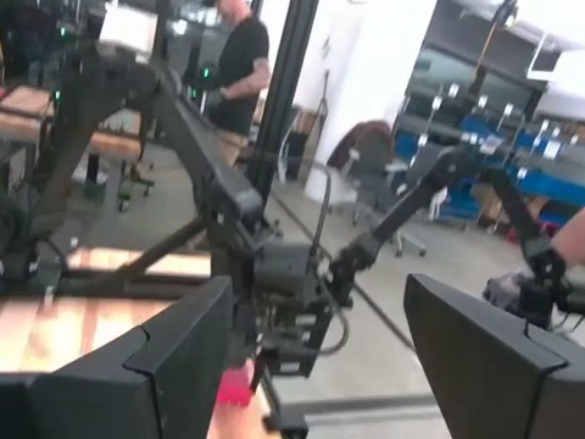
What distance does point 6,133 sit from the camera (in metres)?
1.67

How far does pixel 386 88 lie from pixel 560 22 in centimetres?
198.5

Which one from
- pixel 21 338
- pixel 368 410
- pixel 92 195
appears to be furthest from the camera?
pixel 92 195

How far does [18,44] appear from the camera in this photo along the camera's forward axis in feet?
10.89

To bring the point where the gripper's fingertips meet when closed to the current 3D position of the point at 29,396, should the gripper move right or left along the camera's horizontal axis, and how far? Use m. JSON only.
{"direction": "left", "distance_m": 0.032}

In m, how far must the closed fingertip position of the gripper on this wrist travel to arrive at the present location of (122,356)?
0.06

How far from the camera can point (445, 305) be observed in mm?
85

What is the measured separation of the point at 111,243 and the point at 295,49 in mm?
2214

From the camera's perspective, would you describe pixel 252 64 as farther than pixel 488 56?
No

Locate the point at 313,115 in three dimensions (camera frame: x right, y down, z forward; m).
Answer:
(0.293, -1.440, 5.474)

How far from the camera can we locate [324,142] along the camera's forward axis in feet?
17.39

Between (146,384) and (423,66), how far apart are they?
5.33 meters

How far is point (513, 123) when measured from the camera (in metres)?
4.95

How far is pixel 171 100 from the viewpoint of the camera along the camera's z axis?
0.46m

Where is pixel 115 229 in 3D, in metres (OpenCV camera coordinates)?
(-1.214, 0.071, 2.678)

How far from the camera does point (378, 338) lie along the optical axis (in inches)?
102.86

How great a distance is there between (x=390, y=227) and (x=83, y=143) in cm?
57.1

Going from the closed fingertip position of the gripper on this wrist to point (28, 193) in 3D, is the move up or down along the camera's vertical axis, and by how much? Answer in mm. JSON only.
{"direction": "up", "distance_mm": 58}

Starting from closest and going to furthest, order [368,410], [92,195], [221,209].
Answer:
[221,209]
[368,410]
[92,195]

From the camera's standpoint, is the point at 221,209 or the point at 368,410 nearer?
the point at 221,209

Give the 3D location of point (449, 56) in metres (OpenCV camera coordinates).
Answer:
(1.880, -1.954, 4.747)

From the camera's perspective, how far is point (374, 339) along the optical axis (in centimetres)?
258.3

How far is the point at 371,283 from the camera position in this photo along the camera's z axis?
11.237 ft

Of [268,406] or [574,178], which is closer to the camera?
[268,406]

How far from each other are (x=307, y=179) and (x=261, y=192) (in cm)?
492.1

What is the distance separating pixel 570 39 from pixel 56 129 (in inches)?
216.52

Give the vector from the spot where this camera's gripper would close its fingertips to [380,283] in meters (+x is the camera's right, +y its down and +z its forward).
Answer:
(0.768, 0.543, 3.369)
